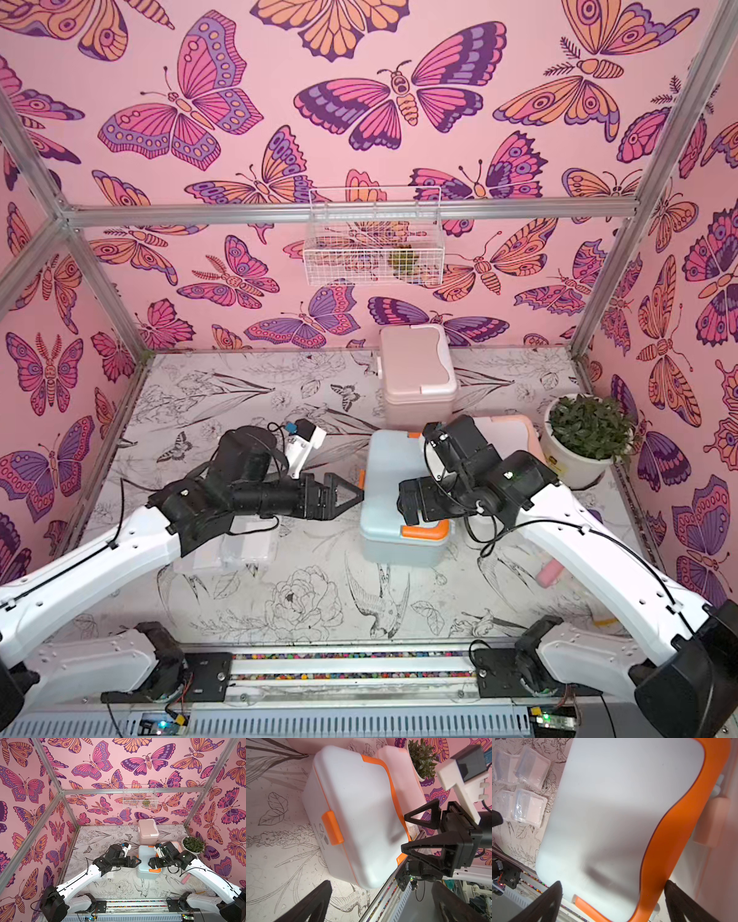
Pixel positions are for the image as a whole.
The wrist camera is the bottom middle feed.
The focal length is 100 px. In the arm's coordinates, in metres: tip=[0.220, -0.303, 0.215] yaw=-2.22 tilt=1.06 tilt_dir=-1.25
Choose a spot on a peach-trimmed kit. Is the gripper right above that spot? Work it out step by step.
Peach-trimmed kit: pixel (396, 774)
Going straight down, the gripper lands at: (317, 875)
Error right in the picture ≈ 0.095 m
Error up in the picture ≈ 0.223 m
Picture right, in the arm's axes = (cos(yaw), sin(yaw)) = (cos(-2.22), sin(-2.22)) = (-0.605, -0.797)
Picture up, in the arm's axes = (-sin(yaw), cos(yaw)) = (0.797, -0.605)
Move = error right × picture right + error up × picture up = 0.095 × (-0.605, -0.797) + 0.223 × (0.797, -0.605) = (0.120, -0.211) m
Target = tip + move = (0.220, -0.303) + (0.120, -0.211) = (0.340, -0.514) m
Distance to move = √(0.120² + (-0.211)²) = 0.243 m
Lined up (within 0.02 m)? 0.243 ≥ 0.02, so no
